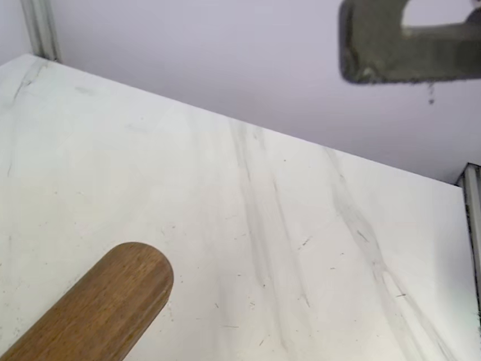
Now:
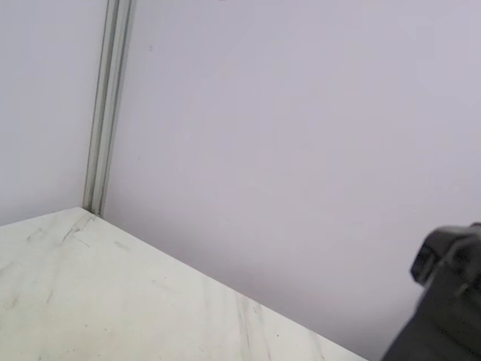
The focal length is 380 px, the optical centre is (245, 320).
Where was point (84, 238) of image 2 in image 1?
[38, 91]
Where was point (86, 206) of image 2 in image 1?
[37, 51]
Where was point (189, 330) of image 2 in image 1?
[176, 175]
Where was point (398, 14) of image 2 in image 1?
out of view
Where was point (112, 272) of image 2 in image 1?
[77, 126]
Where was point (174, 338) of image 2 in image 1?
[159, 187]
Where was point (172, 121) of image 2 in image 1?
out of view
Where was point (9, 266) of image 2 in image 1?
out of view
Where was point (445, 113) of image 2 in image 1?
out of view
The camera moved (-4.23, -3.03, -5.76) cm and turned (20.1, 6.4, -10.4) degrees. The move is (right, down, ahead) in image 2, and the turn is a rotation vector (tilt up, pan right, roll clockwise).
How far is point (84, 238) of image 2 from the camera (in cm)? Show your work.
Match in image 1: (38, 91)
Lens distortion: small, but non-square pixels can throw off triangulation
Depth by eye ≈ 64.5 cm
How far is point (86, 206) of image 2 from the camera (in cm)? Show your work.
Match in image 1: (37, 51)
Lens distortion: small, but non-square pixels can throw off triangulation
Depth by eye ≈ 78.2 cm
